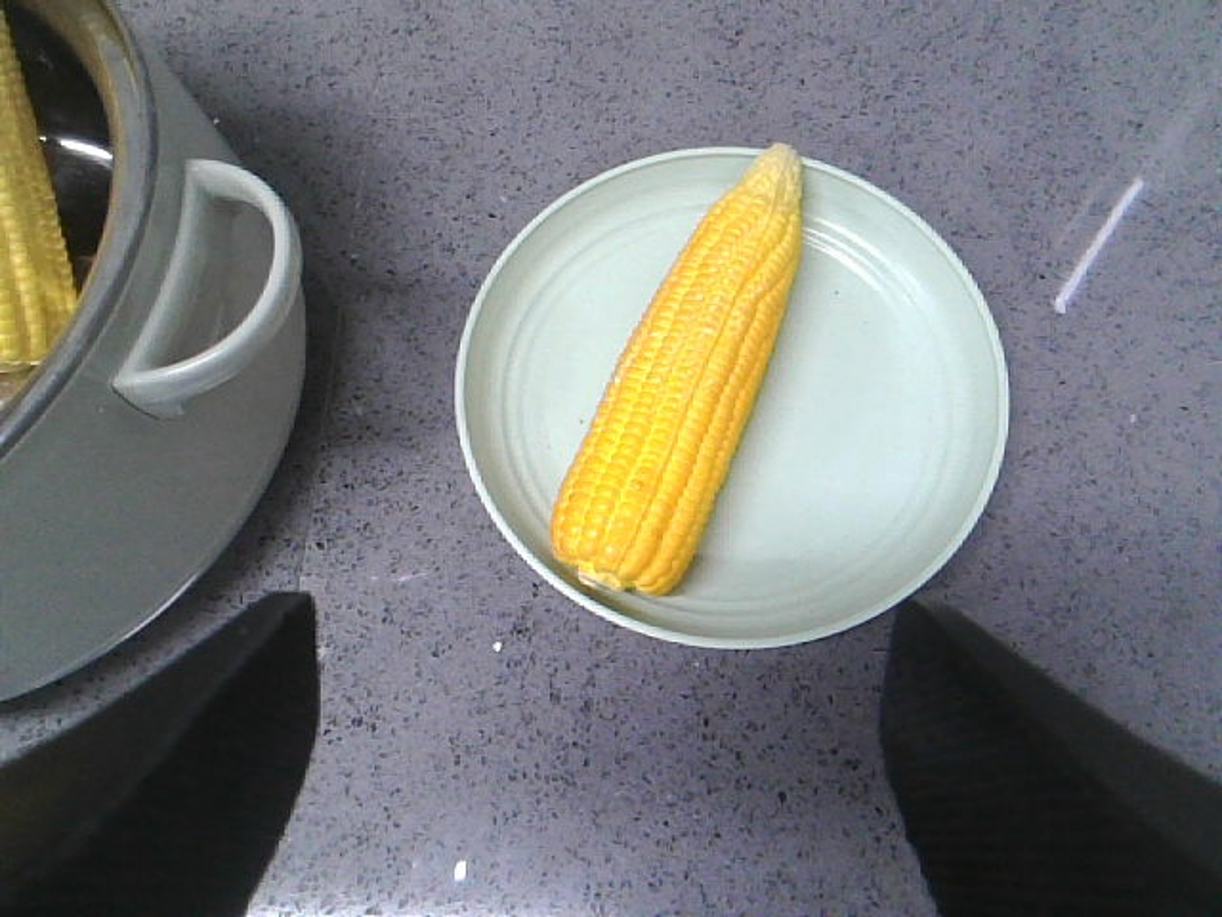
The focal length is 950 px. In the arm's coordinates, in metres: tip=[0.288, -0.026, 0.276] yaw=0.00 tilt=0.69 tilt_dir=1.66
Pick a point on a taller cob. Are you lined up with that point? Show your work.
Taller cob: pixel (642, 482)
Going straight down, the gripper lands at: (641, 722)
Gap right in the image ≈ 0.001 m
Gap up in the image ≈ 0.071 m
Image right, in the arm's axes = (cos(yaw), sin(yaw)) = (cos(0.00), sin(0.00)) = (1.000, 0.000)
Image up, in the arm's axes = (-sin(yaw), cos(yaw)) = (0.000, 1.000)
Move = gap right × image right + gap up × image up = 0.001 × (1.000, 0.000) + 0.071 × (0.000, 1.000) = (0.001, 0.071) m
New position = tip + move = (0.288, -0.026) + (0.001, 0.071) = (0.289, 0.045) m
Length of the move = √(0.001² + 0.071²) = 0.071 m
Lined up (within 0.02 m)? 0.071 ≥ 0.02, so no
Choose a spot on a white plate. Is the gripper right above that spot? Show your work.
White plate: pixel (863, 472)
Going straight down, the gripper lands at: (641, 722)
Gap right in the image ≈ 0.081 m
Gap up in the image ≈ 0.088 m
Image right, in the arm's axes = (cos(yaw), sin(yaw)) = (cos(0.00), sin(0.00)) = (1.000, 0.000)
Image up, in the arm's axes = (-sin(yaw), cos(yaw)) = (0.000, 1.000)
Move = gap right × image right + gap up × image up = 0.081 × (1.000, 0.000) + 0.088 × (0.000, 1.000) = (0.081, 0.088) m
New position = tip + move = (0.288, -0.026) + (0.081, 0.088) = (0.369, 0.062) m
Length of the move = √(0.081² + 0.088²) = 0.120 m
Lined up (within 0.02 m)? 0.120 ≥ 0.02, so no
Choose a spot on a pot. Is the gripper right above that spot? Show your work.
Pot: pixel (146, 434)
Going straight down, the gripper lands at: (641, 722)
Gap right in the image ≈ -0.135 m
Gap up in the image ≈ 0.072 m
Image right, in the arm's axes = (cos(yaw), sin(yaw)) = (cos(0.00), sin(0.00)) = (1.000, 0.000)
Image up, in the arm's axes = (-sin(yaw), cos(yaw)) = (0.000, 1.000)
Move = gap right × image right + gap up × image up = -0.135 × (1.000, 0.000) + 0.072 × (0.000, 1.000) = (-0.135, 0.072) m
New position = tip + move = (0.288, -0.026) + (-0.135, 0.072) = (0.153, 0.046) m
Length of the move = √((-0.135)² + 0.072²) = 0.153 m
Lined up (within 0.02 m)? 0.153 ≥ 0.02, so no
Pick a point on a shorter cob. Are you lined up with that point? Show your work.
Shorter cob: pixel (35, 268)
Going straight down, the gripper lands at: (641, 722)
Gap right in the image ≈ -0.186 m
Gap up in the image ≈ 0.130 m
Image right, in the arm's axes = (cos(yaw), sin(yaw)) = (cos(0.00), sin(0.00)) = (1.000, 0.000)
Image up, in the arm's axes = (-sin(yaw), cos(yaw)) = (0.000, 1.000)
Move = gap right × image right + gap up × image up = -0.186 × (1.000, 0.000) + 0.130 × (0.000, 1.000) = (-0.186, 0.130) m
New position = tip + move = (0.288, -0.026) + (-0.186, 0.130) = (0.102, 0.104) m
Length of the move = √((-0.186)² + 0.130²) = 0.227 m
Lined up (within 0.02 m)? 0.227 ≥ 0.02, so no
